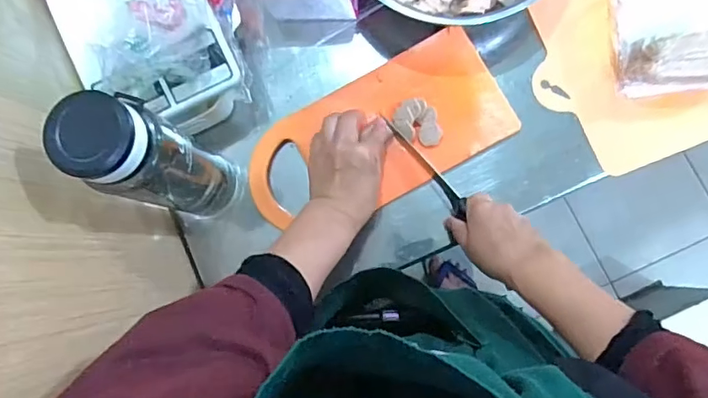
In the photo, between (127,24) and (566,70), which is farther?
(566,70)

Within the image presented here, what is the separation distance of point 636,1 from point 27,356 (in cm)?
64.4

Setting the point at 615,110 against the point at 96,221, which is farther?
the point at 615,110

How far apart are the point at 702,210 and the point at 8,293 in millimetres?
1358

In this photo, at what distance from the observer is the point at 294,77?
0.624 m

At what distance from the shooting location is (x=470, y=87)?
581 millimetres

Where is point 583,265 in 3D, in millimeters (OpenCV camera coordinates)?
(545, 157, 1229)

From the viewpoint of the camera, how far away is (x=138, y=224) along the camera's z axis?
53.4 centimetres

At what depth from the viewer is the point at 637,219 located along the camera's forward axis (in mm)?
1212

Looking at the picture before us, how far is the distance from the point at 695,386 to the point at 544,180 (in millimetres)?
297

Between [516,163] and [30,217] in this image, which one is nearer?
[30,217]

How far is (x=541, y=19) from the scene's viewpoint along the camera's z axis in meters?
0.583

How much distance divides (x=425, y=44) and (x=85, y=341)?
0.449 metres

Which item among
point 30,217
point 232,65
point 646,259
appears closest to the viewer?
point 30,217

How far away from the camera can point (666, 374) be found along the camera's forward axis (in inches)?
13.55

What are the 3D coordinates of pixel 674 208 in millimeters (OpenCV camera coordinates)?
(754, 23, 1218)

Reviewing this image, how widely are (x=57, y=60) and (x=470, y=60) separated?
437mm

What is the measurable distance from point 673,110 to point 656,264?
79.2 centimetres

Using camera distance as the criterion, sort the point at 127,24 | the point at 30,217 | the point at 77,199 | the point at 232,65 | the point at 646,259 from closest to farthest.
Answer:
the point at 30,217 → the point at 77,199 → the point at 127,24 → the point at 232,65 → the point at 646,259

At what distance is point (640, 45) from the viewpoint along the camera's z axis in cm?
53.9

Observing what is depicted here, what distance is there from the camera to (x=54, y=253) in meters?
0.379

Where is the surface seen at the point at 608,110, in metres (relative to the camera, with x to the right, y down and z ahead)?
(0.283, -0.099, 0.574)

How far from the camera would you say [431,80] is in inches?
23.10
